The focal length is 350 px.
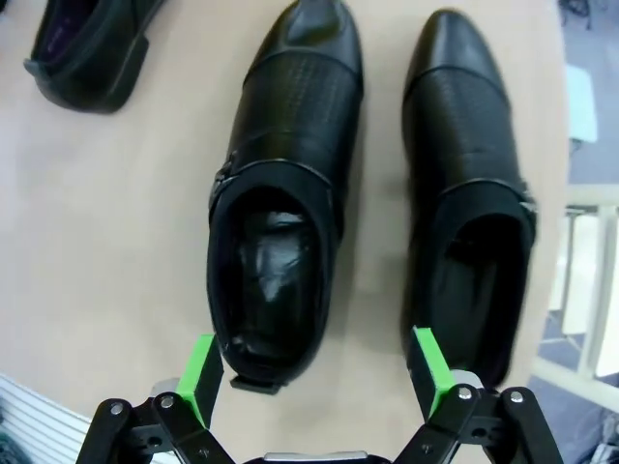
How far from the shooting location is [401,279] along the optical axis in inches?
10.23

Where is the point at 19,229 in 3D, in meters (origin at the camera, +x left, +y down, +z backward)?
(0.304, -0.010, -0.282)

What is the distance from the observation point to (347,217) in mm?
259

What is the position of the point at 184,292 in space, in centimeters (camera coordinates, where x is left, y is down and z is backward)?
(10.1, 4.3, -27.2)

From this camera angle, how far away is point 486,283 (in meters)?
0.210

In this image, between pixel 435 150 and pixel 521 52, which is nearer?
pixel 435 150

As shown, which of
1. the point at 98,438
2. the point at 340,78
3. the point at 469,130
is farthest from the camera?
the point at 340,78

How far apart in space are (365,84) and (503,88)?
0.348 feet

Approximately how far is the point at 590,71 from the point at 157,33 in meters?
1.696

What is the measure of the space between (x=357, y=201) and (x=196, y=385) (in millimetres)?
182

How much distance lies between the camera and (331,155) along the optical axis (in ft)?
0.603

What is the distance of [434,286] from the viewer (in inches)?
6.87

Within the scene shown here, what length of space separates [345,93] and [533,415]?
19.8cm

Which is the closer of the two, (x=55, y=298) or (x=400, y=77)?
(x=400, y=77)

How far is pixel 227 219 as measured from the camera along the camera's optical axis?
18.1cm

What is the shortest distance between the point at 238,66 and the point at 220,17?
5.4 centimetres

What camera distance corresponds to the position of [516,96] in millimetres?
243

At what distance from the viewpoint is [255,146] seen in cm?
18.2

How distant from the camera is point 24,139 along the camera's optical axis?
274mm

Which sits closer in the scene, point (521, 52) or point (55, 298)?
point (521, 52)

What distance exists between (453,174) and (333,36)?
0.129 meters

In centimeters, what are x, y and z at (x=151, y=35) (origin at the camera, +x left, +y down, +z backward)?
(14.1, -18.4, -25.8)

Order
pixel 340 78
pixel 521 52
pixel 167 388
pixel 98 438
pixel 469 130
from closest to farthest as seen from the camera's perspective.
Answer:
1. pixel 98 438
2. pixel 167 388
3. pixel 469 130
4. pixel 340 78
5. pixel 521 52
